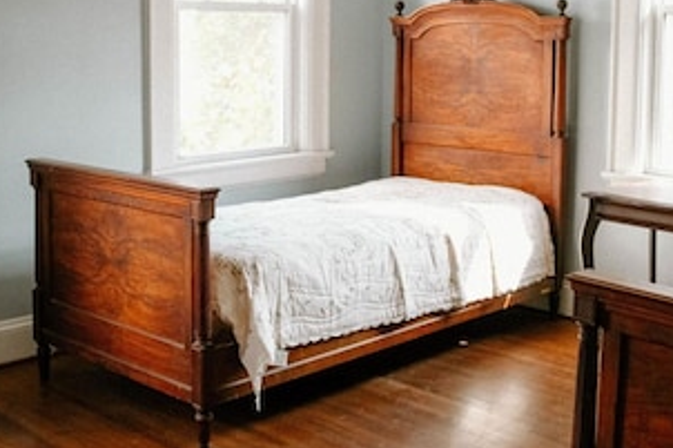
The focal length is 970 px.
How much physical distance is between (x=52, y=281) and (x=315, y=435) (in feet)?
4.01

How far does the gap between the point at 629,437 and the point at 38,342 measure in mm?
2560

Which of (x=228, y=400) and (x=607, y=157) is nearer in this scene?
(x=228, y=400)

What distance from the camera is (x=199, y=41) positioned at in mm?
4586

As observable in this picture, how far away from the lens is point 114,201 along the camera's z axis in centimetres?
344

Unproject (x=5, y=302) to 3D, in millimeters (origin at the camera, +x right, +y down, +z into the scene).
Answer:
(-1345, 311, 4096)

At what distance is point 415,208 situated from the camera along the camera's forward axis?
424 cm

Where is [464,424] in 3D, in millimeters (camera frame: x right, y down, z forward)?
(455, 703, 3469)

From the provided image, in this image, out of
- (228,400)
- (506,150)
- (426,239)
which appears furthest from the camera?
(506,150)

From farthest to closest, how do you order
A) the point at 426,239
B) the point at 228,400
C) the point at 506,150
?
1. the point at 506,150
2. the point at 426,239
3. the point at 228,400

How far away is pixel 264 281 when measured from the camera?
10.9 ft

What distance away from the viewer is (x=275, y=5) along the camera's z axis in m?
4.84

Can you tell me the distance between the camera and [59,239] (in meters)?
3.77

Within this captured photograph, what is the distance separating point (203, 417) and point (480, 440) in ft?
3.04

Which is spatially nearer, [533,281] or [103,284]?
[103,284]

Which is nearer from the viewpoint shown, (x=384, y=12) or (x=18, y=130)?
(x=18, y=130)

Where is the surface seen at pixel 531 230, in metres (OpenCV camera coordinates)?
(0.90, 0.03, 4.46)

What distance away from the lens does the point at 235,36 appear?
4725mm

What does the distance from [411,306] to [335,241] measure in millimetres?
442

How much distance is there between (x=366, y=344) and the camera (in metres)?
3.74

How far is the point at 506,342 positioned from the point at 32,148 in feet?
7.26

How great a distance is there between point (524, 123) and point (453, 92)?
1.51 ft

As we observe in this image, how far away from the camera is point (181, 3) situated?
445cm
